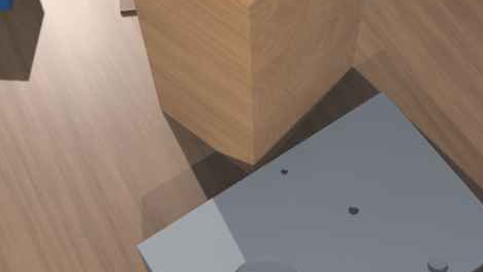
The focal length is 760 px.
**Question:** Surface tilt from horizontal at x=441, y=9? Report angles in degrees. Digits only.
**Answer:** 0

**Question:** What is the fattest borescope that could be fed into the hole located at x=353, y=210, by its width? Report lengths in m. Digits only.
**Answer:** 0.007

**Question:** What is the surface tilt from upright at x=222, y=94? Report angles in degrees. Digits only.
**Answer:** 0

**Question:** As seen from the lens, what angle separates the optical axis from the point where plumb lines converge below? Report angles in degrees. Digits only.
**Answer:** 27

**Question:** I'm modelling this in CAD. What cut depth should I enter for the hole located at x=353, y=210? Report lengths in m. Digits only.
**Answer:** 0.006

